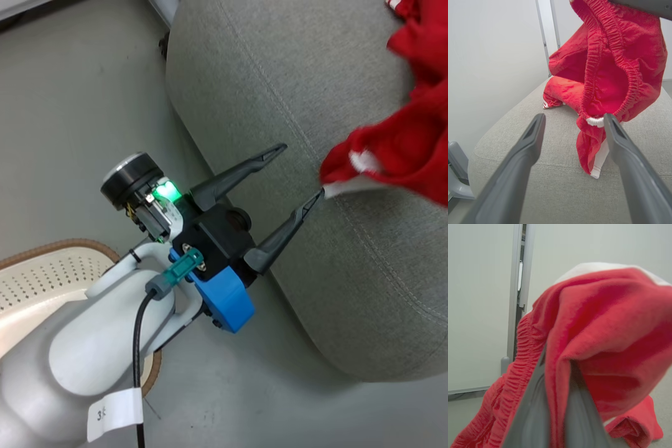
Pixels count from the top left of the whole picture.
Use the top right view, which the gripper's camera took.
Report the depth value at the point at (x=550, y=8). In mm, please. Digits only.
1195
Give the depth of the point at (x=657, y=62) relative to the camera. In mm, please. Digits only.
147
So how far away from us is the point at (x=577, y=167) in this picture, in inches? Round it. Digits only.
11
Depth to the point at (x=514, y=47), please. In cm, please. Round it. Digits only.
97
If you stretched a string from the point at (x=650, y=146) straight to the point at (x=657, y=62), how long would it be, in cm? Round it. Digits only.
17
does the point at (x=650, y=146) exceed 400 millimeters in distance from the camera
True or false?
False
